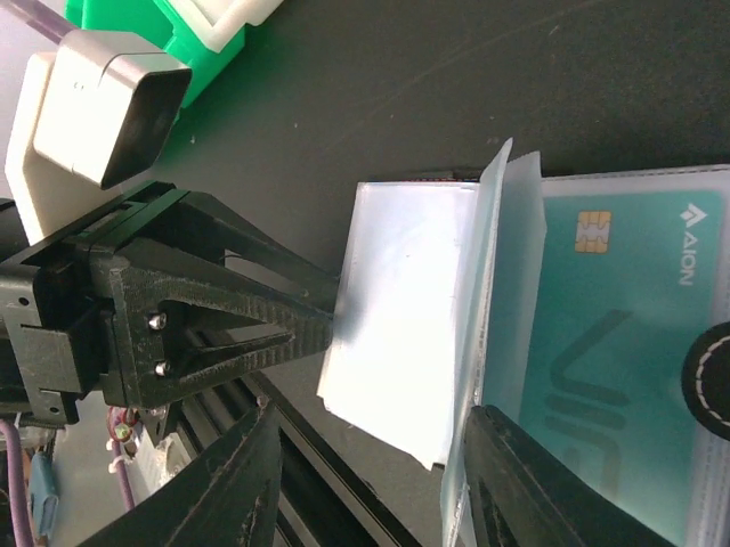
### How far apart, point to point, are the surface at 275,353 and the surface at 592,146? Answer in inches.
The distance is about 5.1 in.

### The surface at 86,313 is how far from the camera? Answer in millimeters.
It's roughly 149 mm from the lens.

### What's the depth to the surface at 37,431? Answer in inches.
I'd say 26.7 in.

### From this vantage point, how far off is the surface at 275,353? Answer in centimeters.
17.2 cm, roughly.

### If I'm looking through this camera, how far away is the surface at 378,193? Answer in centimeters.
The camera is 17.7 cm from the surface at 378,193.

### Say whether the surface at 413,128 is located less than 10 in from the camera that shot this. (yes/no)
yes

